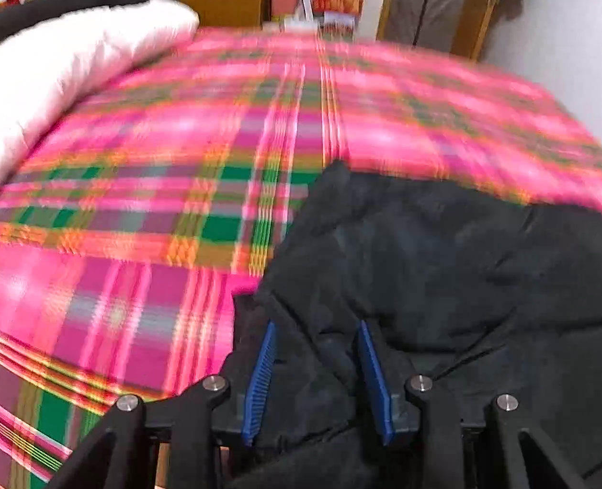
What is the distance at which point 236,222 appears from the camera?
25.5 cm

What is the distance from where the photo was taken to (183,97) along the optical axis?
16.87 inches

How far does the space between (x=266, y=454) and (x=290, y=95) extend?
0.476m

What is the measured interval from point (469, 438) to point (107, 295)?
0.249 metres

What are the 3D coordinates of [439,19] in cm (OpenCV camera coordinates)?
(131.4, -220.3, 199.8)

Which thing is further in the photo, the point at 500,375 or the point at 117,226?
the point at 117,226

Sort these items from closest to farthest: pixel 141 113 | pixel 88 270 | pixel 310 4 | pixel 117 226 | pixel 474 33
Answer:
pixel 88 270, pixel 117 226, pixel 141 113, pixel 474 33, pixel 310 4

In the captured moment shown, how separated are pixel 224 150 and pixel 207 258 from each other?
0.153m

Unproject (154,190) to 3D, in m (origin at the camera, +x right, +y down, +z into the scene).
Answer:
(-0.152, -0.056, 0.276)

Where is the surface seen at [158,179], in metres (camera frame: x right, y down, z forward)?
(-0.154, -0.070, 0.287)

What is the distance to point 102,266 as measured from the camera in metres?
0.216

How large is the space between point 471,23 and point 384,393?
2.648m

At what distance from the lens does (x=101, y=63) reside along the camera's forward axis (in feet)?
1.429

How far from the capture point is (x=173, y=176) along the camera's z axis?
0.290 m

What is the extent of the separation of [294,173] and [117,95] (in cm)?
45.6

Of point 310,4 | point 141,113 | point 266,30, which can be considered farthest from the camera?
point 310,4

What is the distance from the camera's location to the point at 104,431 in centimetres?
5.0

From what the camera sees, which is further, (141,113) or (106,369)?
(141,113)

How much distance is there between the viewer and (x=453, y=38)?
83.84 inches

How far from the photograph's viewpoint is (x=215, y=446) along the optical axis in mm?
53

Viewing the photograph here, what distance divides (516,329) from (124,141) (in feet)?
1.507

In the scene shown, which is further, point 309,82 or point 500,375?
point 309,82

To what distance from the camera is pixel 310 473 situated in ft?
0.283
